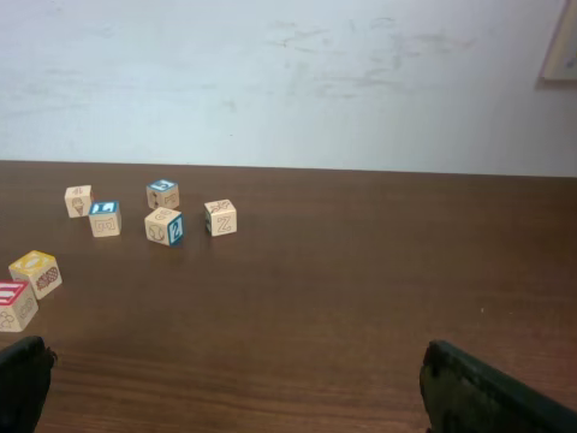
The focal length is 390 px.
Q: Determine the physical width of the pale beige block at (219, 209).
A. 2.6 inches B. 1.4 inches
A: B
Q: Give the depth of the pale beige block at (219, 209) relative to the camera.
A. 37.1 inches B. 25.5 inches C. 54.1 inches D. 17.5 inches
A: D
